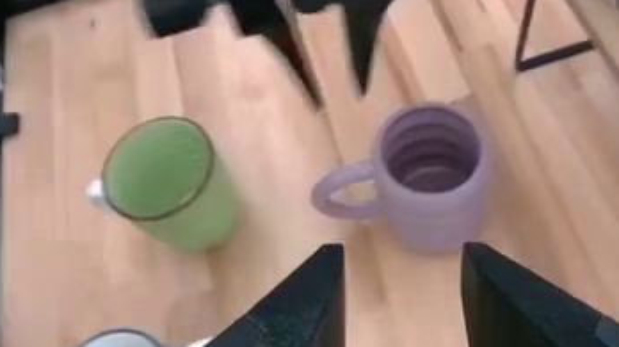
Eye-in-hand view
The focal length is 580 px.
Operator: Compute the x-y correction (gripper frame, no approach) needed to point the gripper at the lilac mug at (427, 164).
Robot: right 0.047 metres and down 0.106 metres
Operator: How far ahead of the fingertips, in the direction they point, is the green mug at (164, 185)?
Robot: 0.345 metres
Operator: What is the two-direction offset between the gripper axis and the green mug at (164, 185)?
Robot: left 0.169 metres and down 0.128 metres
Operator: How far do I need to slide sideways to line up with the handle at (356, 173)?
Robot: left 0.010 metres
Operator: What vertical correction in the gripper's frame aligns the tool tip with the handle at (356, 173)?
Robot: down 0.099 metres
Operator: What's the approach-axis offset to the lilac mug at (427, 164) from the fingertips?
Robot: 0.338 metres
